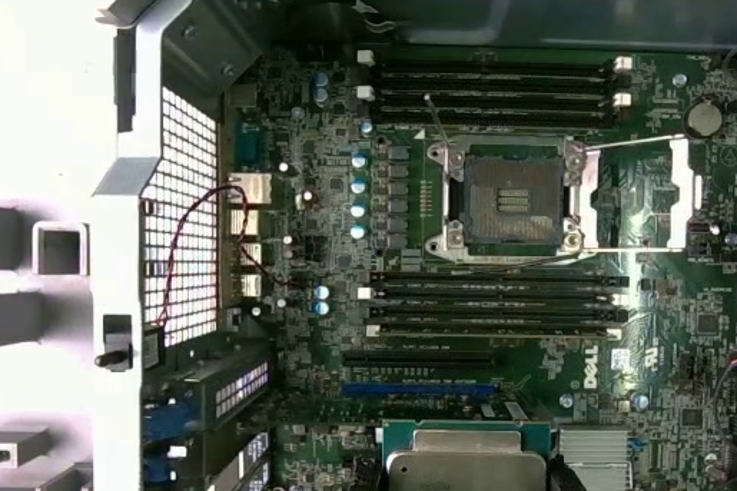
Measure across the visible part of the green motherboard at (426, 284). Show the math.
Actual span ≈ 29.8 cm
Edges: (237, 277), (732, 296)
Apparent span = √((732 - 237)² + (296 - 277)²) = 495 px
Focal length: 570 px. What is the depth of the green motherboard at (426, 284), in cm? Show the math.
Depth = focal length × actual span / apparent span = 570 × 29.8 / 495 = 34.3 cm
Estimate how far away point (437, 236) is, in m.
0.342
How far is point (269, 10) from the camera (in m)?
0.287
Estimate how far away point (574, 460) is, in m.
0.340
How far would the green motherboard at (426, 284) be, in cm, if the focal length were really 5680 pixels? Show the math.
Depth = focal length × actual span / apparent span = 5680 × 29.8 / 495 = 341.9 cm
